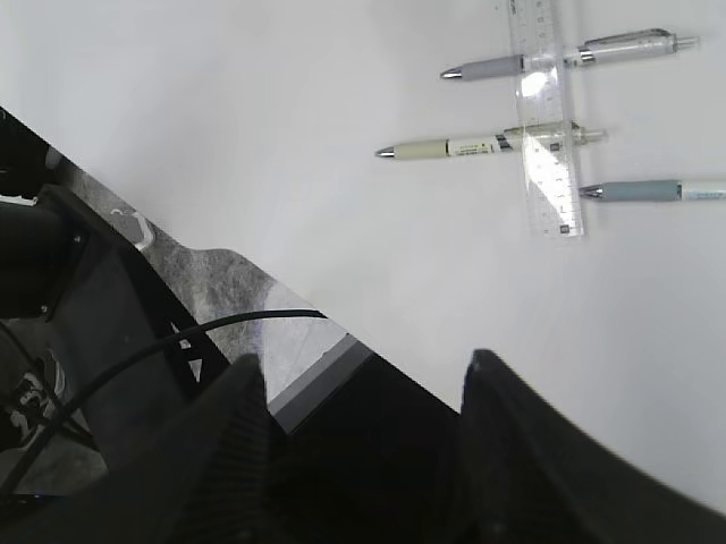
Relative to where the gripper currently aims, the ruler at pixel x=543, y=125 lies 0.12 m to the right and 0.00 m up.
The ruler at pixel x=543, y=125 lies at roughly 0.34 m from the camera.
